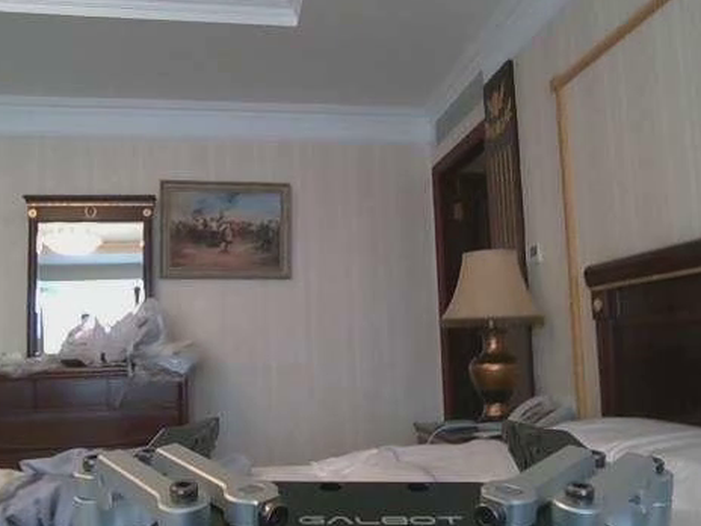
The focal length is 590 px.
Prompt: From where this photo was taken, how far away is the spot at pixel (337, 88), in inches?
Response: The spot at pixel (337, 88) sits about 145.5 inches away.

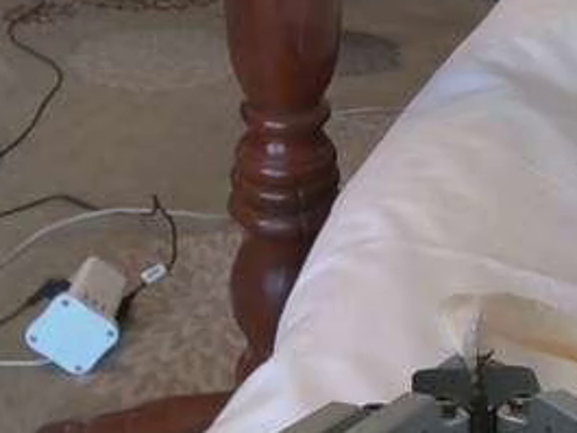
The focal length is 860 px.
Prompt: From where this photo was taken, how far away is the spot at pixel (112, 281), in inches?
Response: The spot at pixel (112, 281) sits about 52.8 inches away.

